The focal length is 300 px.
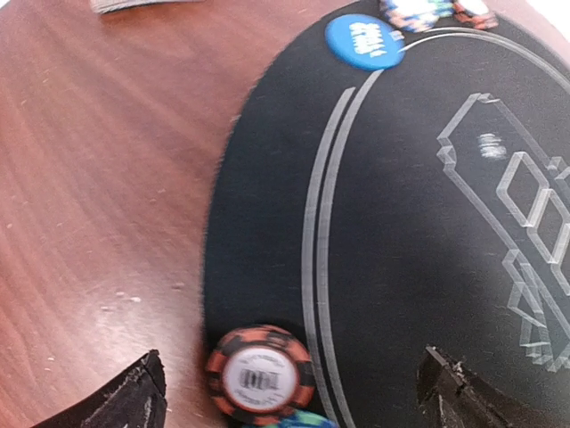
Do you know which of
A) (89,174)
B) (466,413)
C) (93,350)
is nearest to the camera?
(466,413)

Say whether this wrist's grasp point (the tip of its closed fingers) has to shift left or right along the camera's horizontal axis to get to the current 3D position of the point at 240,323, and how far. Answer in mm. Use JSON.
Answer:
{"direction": "left", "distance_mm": 22}

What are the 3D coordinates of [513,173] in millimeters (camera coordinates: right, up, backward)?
(146, 25, -158)

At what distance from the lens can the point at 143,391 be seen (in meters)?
0.08

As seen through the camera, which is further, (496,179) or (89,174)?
(496,179)

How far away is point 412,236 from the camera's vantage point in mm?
139

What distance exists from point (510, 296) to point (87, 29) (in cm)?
32.3

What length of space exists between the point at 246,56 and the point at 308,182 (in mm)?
84

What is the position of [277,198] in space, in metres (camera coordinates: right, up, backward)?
(-0.005, 0.006, -0.135)

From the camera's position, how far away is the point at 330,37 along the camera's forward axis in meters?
0.16

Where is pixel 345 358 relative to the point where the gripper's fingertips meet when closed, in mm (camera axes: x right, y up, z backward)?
(23, -10, -29)

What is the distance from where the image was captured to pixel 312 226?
5.28 inches

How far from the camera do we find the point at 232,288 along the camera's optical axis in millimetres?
123

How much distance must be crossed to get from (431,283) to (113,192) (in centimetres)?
16.1

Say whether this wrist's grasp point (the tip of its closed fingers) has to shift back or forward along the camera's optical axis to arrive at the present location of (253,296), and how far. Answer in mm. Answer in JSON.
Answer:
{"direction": "forward", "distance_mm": 31}

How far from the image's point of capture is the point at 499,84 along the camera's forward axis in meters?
0.18

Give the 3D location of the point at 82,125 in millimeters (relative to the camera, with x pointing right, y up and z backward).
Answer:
(-115, 48, -136)

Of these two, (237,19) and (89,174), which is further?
(237,19)

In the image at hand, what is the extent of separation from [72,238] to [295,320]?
0.371 ft

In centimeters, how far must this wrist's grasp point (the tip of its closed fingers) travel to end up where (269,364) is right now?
1.6

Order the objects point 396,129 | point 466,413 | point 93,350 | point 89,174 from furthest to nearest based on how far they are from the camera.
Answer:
point 396,129, point 89,174, point 93,350, point 466,413

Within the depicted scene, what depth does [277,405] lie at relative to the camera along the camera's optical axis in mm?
101

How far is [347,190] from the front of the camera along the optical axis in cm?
14.0

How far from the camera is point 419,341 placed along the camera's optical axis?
0.13 m

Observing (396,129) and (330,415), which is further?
(396,129)

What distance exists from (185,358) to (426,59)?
22.3 centimetres

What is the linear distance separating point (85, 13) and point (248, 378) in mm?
259
